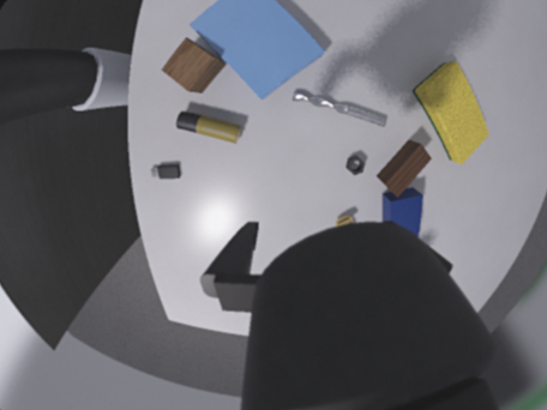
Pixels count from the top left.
What distance is the cube seen at (x=192, y=66) from the camera at, in inches? A rough figure will do.
=> Roughly 6 inches.
What distance is the box seen at (x=257, y=37) from the camera at, in inches? A rough figure will do.
=> Roughly 6 inches.
What distance is the nut seen at (x=359, y=168) from the camera at, in inches? A rough figure will do.
=> Roughly 9 inches.
What distance is the block seen at (x=404, y=167) from the camera at, in inches? A rough figure will do.
=> Roughly 8 inches.
